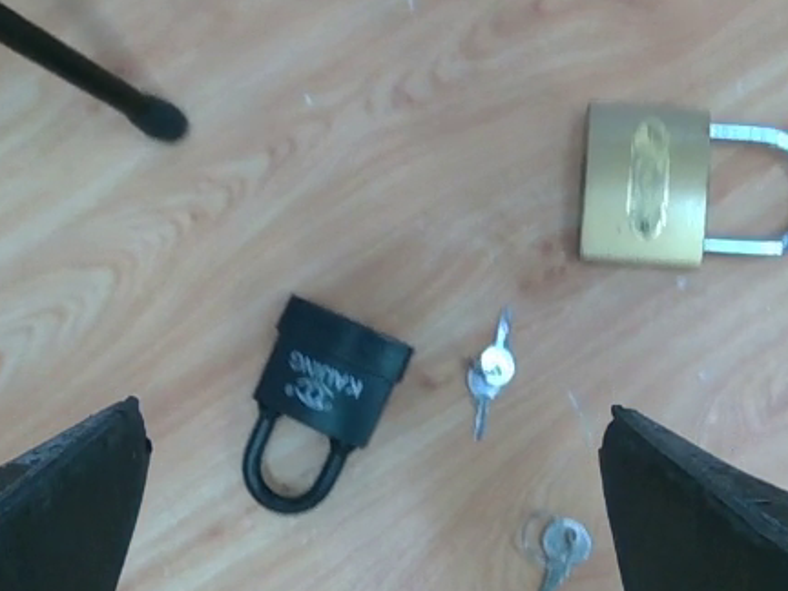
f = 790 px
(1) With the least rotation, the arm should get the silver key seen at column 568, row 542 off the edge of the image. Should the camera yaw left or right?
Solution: left
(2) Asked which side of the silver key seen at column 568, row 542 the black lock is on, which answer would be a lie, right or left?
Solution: right
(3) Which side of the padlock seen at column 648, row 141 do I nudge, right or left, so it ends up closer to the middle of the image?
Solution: right
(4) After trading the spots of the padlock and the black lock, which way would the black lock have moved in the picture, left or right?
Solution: right
